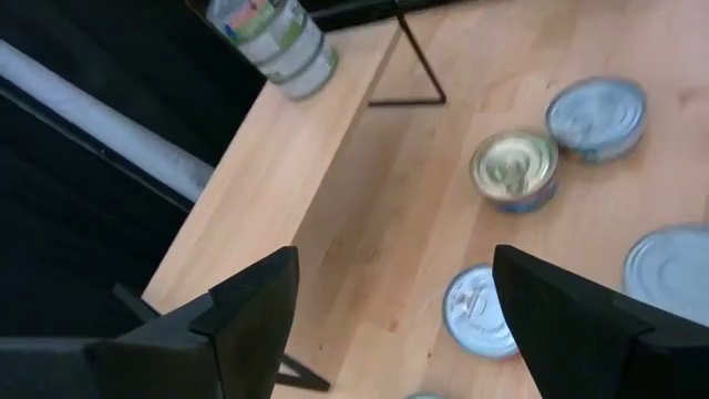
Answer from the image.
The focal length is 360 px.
Q: If the end effector should aim straight at the silver-lidded tin located at (596, 110), what in-plane move is needed? Answer in meters. Number only. Use signs: + is right and down.
A: [0.234, -0.021]
Q: how far is the blue-lidded tin located at (668, 256) away from the gripper tips
Answer in meters. Number only.
A: 0.290
Q: What side-to-side motion aligns the claw with the gold-lidded tin located at (515, 156)? Answer in meters. Number only. Count right as positive.
A: 0.155
Q: How far forward along the approach axis does the gold-lidded tin located at (515, 156) sit relative to the gripper's fingertips? Answer in meters. Number only.
A: 0.273
